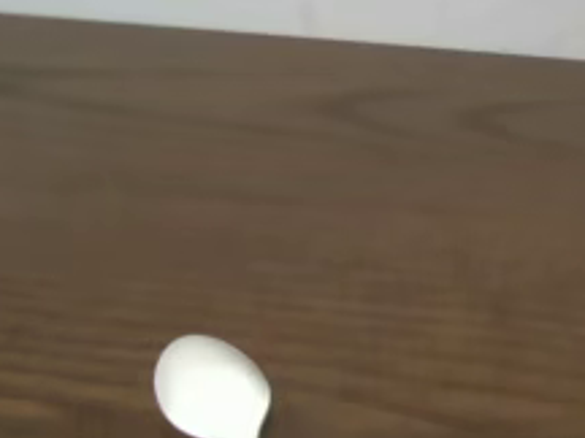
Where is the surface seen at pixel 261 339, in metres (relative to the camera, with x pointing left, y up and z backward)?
(0.010, -0.048, -0.367)

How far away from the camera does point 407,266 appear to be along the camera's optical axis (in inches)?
15.85

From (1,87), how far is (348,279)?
258 mm

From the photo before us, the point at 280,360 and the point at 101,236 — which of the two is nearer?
the point at 280,360

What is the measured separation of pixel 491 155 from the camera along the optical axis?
0.48 metres

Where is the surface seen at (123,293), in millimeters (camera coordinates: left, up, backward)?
(66, -31, -394)

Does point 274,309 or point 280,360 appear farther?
point 274,309

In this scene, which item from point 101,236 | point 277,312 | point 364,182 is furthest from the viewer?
point 364,182

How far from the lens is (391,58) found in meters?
0.59

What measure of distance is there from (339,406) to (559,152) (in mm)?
228

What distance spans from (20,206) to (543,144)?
0.27 m

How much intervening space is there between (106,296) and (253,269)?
60 mm

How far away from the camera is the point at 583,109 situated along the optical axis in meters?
0.53

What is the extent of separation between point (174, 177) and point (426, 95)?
16.6 cm

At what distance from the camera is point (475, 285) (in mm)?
389

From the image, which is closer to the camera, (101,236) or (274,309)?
(274,309)

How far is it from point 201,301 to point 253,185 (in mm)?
91

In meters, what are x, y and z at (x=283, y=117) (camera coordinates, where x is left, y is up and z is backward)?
(0.003, 0.058, -0.521)

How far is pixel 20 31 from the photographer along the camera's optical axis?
616 millimetres

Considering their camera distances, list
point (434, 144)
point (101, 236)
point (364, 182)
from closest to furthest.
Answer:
point (101, 236) → point (364, 182) → point (434, 144)

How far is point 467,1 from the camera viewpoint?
1.880ft

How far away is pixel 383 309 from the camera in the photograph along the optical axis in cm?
38.0

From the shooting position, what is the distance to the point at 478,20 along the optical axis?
58.0 cm
